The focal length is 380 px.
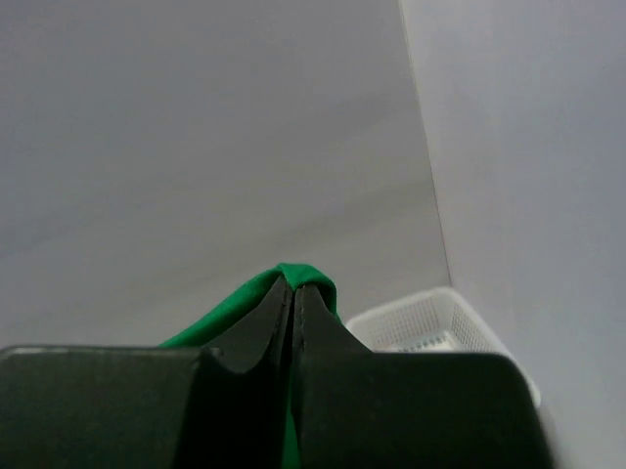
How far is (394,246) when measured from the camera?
0.829 m

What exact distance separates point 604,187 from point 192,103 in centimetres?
59.2

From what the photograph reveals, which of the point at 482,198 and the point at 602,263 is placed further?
the point at 482,198

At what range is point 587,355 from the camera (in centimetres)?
44.9

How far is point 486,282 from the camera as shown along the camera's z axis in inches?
26.85

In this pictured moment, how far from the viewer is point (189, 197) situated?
0.722 m

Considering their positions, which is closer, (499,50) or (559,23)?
(559,23)

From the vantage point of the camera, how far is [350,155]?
72.9cm

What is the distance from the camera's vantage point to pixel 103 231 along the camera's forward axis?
0.727 meters

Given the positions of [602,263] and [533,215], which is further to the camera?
[533,215]

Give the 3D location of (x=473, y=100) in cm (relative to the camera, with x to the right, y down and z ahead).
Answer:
(21.6, -18.9, 51.2)

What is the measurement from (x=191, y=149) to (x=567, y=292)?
613mm

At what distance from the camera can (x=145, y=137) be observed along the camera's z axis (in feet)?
2.180

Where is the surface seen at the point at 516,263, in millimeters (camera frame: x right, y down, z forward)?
(292, 33, 545)

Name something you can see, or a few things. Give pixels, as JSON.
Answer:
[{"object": "t-shirt", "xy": [229, 311]}]

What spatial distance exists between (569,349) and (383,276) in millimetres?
416

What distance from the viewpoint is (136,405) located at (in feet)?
0.101

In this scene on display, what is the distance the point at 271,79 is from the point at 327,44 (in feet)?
0.361
